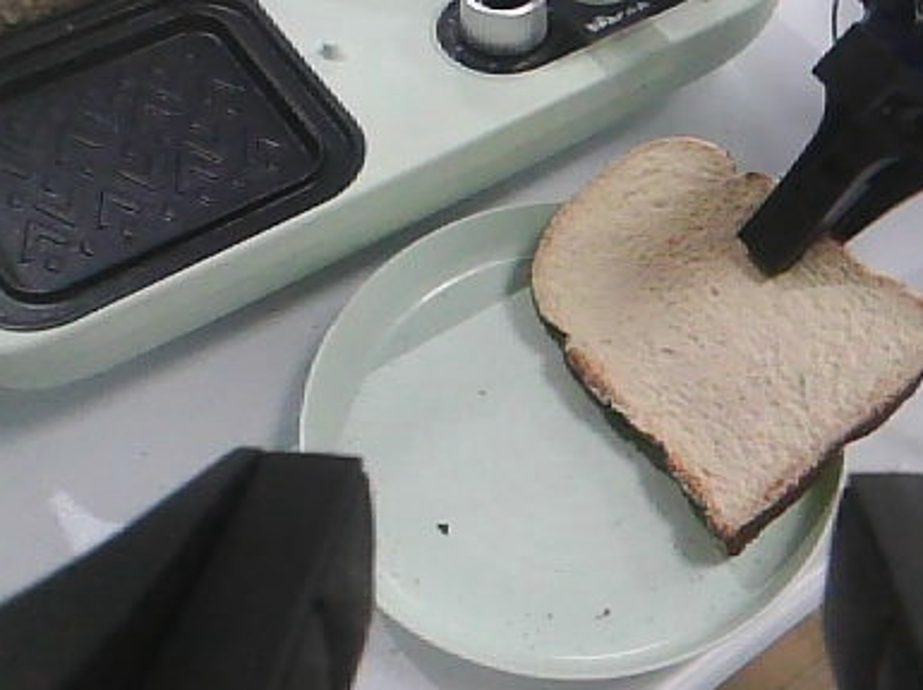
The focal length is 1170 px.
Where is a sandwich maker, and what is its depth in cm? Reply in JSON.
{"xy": [80, 183], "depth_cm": 40.9}
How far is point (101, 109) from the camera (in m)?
0.430
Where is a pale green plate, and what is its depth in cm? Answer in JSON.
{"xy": [540, 547], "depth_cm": 39.1}
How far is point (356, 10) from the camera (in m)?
0.462
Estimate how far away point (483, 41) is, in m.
0.443
